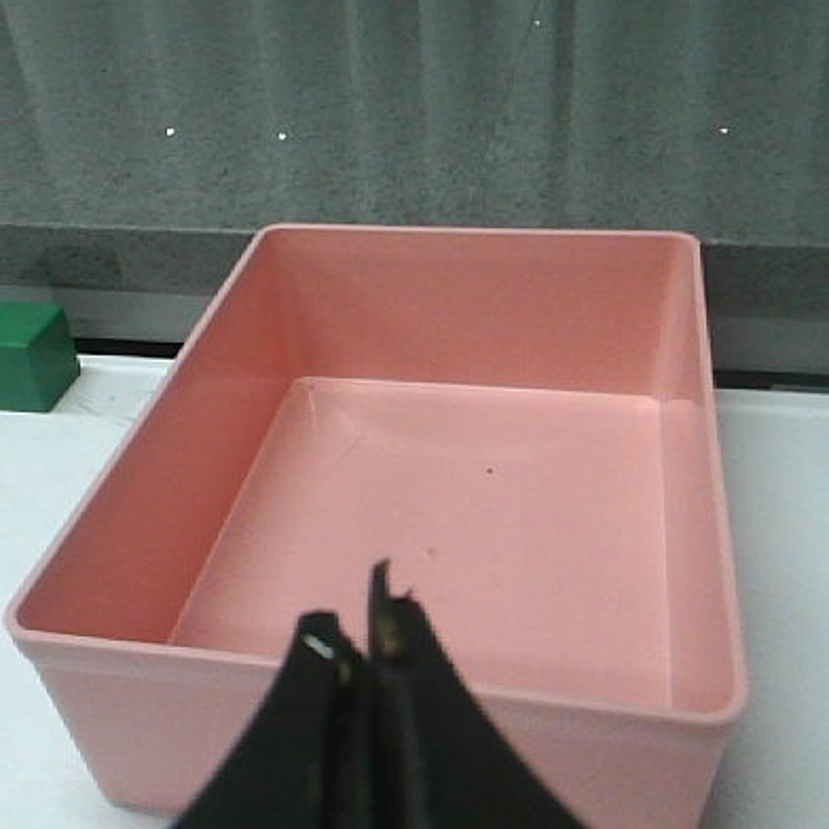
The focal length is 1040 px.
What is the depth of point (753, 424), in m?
0.57
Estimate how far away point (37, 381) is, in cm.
62.4
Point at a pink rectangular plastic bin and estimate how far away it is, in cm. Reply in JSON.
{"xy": [474, 407], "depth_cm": 60.0}
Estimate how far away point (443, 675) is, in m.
0.10
